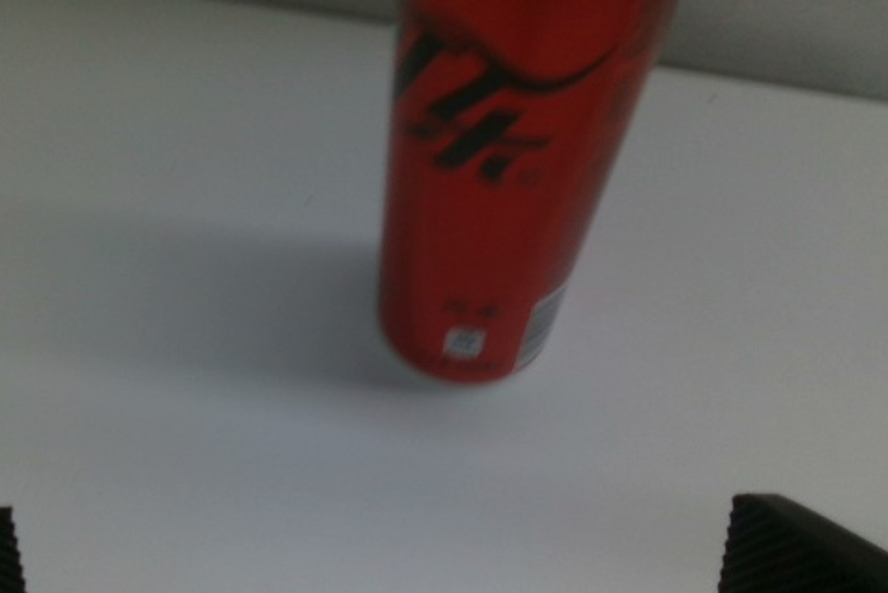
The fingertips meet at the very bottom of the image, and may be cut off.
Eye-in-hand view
How far must the arm move sideways so the gripper is aligned with the red can at (522, 72), in mm? Digits only. Count right as positive.
27

Along the gripper's pointing direction, would the red can at (522, 72) lie beyond a 100mm advance? Answer yes or no.
No

